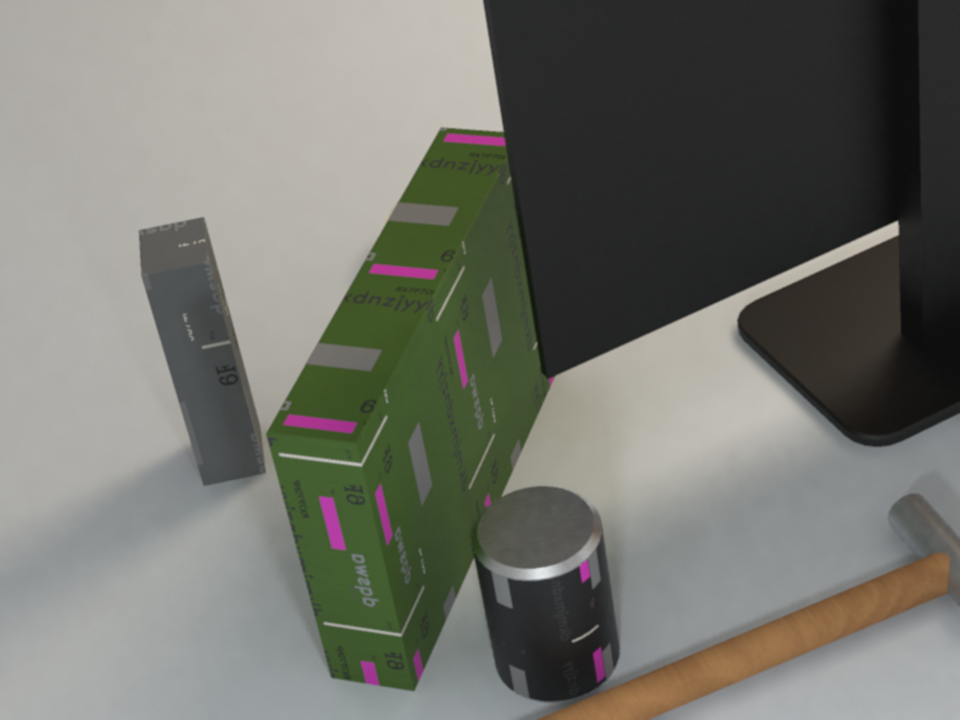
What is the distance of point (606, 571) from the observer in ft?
4.144

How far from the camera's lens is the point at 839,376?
1464mm

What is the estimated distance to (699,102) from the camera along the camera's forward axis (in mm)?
1298

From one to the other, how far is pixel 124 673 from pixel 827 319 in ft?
1.714

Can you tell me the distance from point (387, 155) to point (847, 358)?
447 millimetres

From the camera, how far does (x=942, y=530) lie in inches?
52.03

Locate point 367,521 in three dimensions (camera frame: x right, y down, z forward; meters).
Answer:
(-0.062, 0.089, 1.229)

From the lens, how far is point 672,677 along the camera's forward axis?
126.5cm

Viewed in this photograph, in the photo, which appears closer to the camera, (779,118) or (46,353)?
(779,118)

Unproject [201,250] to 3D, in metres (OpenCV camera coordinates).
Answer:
(-0.172, -0.068, 1.379)

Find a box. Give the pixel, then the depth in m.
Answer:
(201, 350), 1.411 m

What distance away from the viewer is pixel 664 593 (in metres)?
1.350

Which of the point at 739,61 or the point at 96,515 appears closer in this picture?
the point at 739,61

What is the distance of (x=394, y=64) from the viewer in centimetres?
185.1

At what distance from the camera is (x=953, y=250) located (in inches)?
56.31

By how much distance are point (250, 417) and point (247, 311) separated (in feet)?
0.612

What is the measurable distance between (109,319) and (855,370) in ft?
1.792

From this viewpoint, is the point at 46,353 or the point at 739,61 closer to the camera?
the point at 739,61
